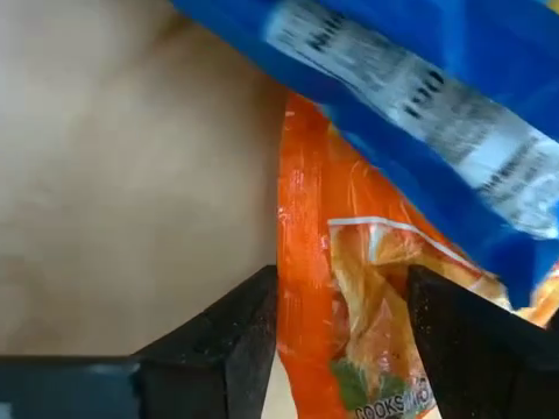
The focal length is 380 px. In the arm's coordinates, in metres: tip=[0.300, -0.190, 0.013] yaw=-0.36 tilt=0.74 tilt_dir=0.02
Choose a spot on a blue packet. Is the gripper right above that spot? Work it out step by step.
Blue packet: pixel (457, 105)
Spot straight below the gripper: (342, 279)
Offset right in the picture: about 0.000 m
Offset up in the picture: about 0.045 m
Picture right, in the arm's axes = (cos(yaw), sin(yaw)) = (cos(-0.36), sin(-0.36)) = (0.936, -0.352)
Picture up, in the arm's axes = (-sin(yaw), cos(yaw)) = (0.352, 0.936)
Move = offset right * picture right + offset up * picture up = 0.000 * (0.936, -0.352) + 0.045 * (0.352, 0.936) = (0.016, 0.042) m
Goal = tip + move = (0.300, -0.190) + (0.016, 0.042) = (0.316, -0.148) m
Distance to move = sqrt(0.016^2 + 0.042^2) = 0.045 m
Lined up (within 0.02 m)? 0.045 >= 0.02, so no
